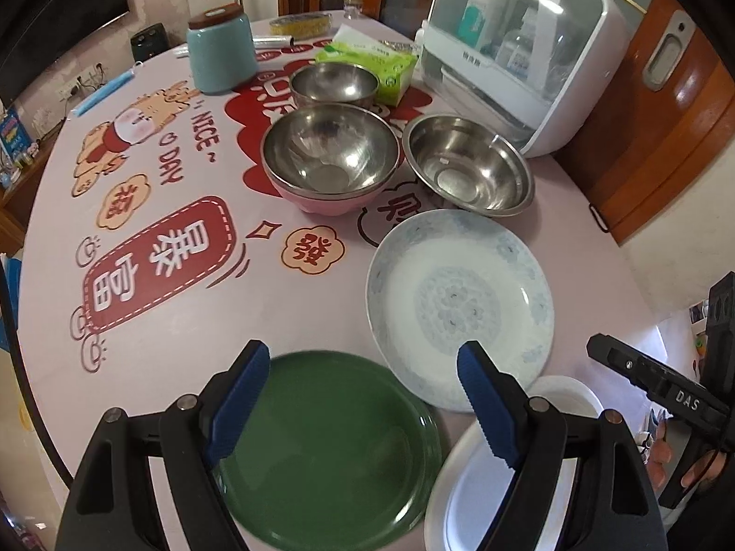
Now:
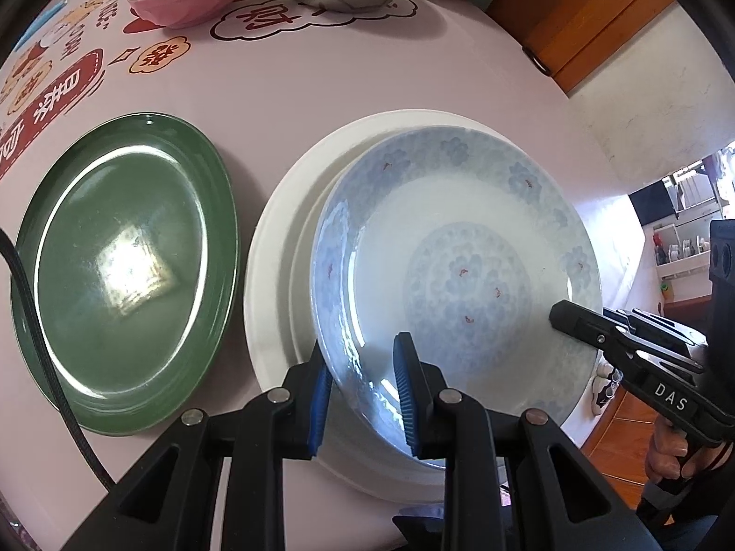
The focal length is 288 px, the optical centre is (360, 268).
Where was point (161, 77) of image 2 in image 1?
[329, 288]
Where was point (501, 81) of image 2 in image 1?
[577, 267]
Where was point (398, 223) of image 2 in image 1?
hidden
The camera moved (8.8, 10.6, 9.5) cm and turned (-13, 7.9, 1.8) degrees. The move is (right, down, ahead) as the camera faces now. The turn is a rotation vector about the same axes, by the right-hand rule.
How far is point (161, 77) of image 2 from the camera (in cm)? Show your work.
Match in image 1: (329, 288)
Lens distortion: too large to triangulate
Estimated depth ≈ 13.9 cm
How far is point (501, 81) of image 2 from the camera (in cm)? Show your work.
Match in image 1: (577, 267)
Lens distortion: too large to triangulate
Estimated depth ≈ 21.0 cm
